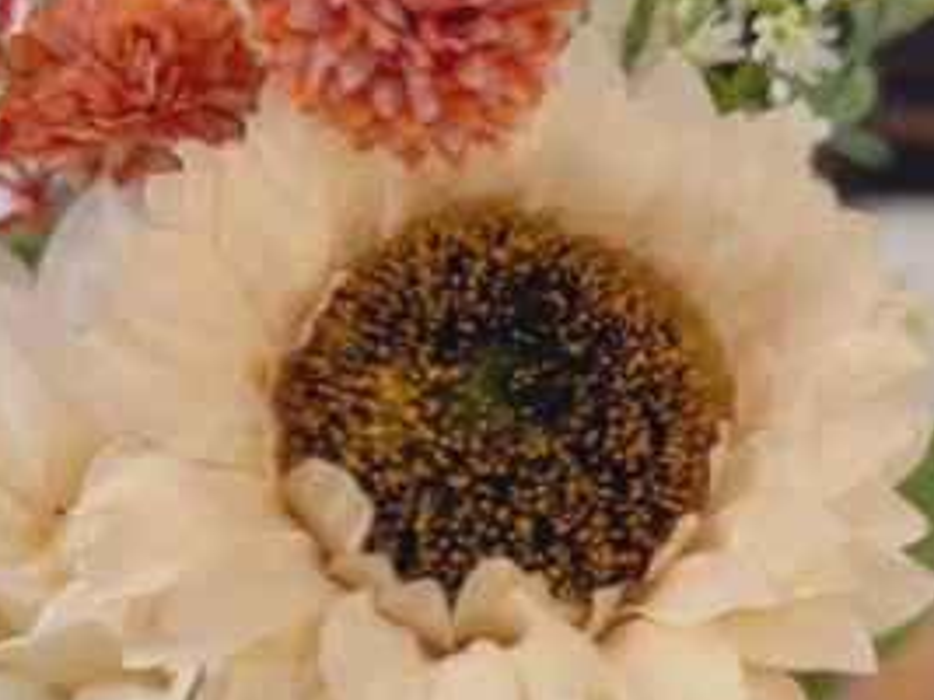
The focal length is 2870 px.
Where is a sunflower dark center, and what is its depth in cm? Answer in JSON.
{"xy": [508, 400], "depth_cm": 43.8}
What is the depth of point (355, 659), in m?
0.41
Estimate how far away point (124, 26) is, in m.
0.41
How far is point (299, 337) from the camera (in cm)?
43.1
